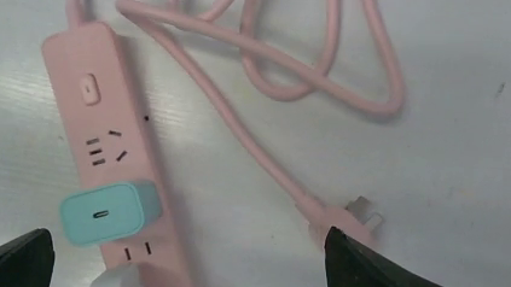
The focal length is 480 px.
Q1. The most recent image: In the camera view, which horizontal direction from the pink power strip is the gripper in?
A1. right

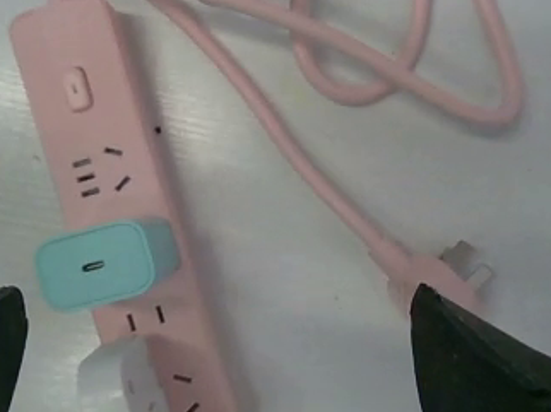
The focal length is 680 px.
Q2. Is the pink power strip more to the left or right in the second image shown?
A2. left

